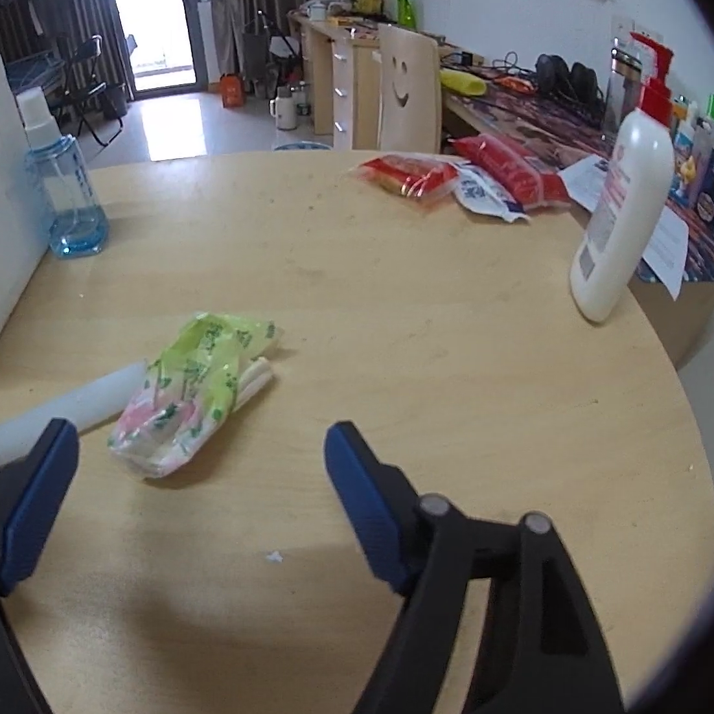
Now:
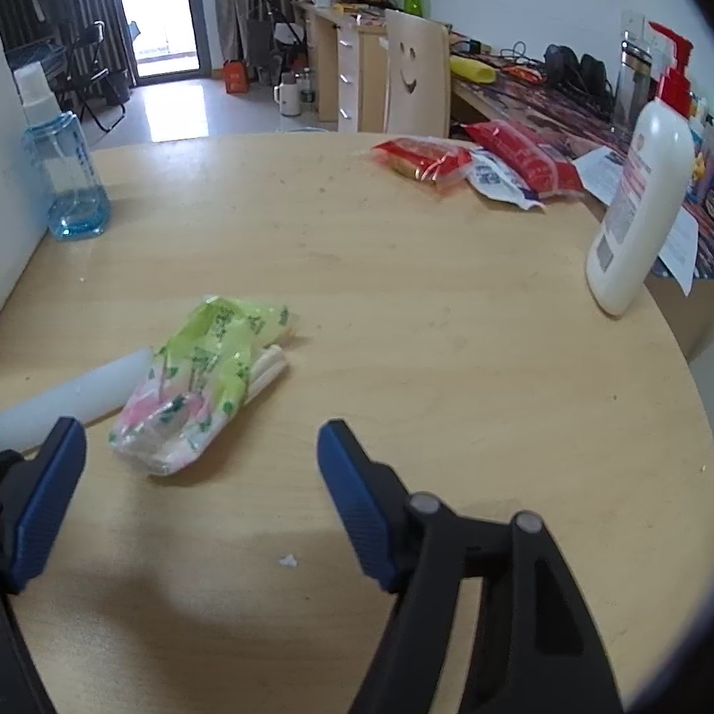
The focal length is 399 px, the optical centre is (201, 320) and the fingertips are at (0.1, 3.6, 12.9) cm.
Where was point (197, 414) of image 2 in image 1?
[189, 421]
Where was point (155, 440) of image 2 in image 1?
[150, 445]
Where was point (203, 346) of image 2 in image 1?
[194, 358]
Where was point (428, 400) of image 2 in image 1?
[409, 407]
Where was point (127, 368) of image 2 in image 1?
[123, 380]
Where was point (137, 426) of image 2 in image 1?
[133, 431]
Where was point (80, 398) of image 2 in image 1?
[80, 407]
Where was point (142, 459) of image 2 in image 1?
[138, 462]
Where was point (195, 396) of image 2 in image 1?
[186, 405]
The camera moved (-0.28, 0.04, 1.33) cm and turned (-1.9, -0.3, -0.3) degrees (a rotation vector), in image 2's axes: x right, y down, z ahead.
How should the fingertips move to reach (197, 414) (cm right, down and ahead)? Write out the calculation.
Same point in image 1: (189, 421)
Lens distortion: small
Without the rotation = (189, 421) rotated by (1.9, 0.3, 0.3) degrees = (191, 407)
Parallax in y = 407 − 414 = -7 px, too small to triangulate
Estimated depth ≈ 13.5 cm
Right of the camera = (x − centre x) × depth / focal length = (197 − 201) × 13.5 / 399 = -0.1 cm
Down from the camera = (y − centre y) × depth / focal length = (414 − 320) × 13.5 / 399 = 3.2 cm
Offset = (right, down, depth) − fingertips = (-0.1, 3.2, 13.5) − (0.1, 3.6, 12.9) = (-0.2, -0.4, 0.6) cm
Is that point where the fingertips would close? maybe
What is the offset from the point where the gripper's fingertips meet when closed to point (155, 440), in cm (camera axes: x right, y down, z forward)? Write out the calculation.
Same point in image 1: (150, 445)
Lens distortion: small
Without the rotation = (150, 445) rotated by (1.9, 0.3, 0.3) degrees = (152, 430)
Parallax in y = 430 − 440 = -10 px
Pixels from centre = 430 − 320 = 110 px
Depth = (focal length × move down − pixels from centre × move ahead) / parallax = (399 × 0.04 − 110 × 1.33) / (-10) = (15.96 − 146.3) / (-10) = -130.34 / (-10) = 13.0 cm
Right of the camera ≈ -1.6 cm
Down from the camera ≈ 4.1 cm
Offset = (right, down, depth) − fingertips = (-1.6, 4.1, 13.0) − (0.1, 3.6, 12.9) = (-1.7, 0.5, 0.1) cm
Is that point where the fingertips would close? yes
